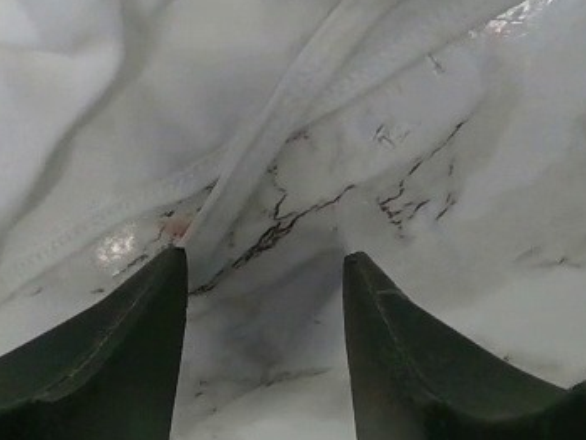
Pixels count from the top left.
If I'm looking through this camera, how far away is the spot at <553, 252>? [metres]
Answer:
0.156
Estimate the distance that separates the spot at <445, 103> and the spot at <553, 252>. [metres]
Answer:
0.046
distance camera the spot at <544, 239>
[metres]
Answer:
0.154
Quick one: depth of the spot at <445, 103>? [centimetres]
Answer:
14.0
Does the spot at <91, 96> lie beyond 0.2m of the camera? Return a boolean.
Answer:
false
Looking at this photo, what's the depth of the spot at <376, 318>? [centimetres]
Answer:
10.5
